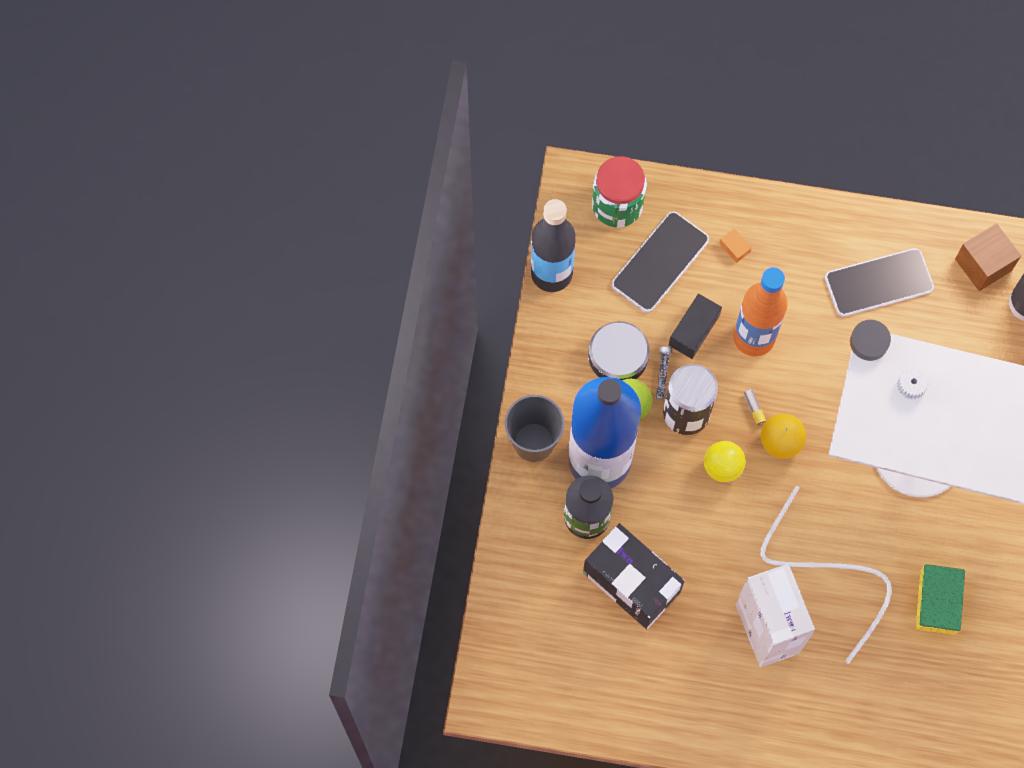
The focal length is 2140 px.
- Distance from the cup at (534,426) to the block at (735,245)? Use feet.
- 1.3 feet or so.
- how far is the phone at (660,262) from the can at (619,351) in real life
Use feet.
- Around 0.5 feet.
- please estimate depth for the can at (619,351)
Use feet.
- 9.8 feet, roughly.
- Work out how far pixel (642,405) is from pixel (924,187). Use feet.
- ~4.3 feet
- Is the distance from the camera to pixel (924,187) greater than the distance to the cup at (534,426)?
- Yes
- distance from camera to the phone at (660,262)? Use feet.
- I'd estimate 10.0 feet.
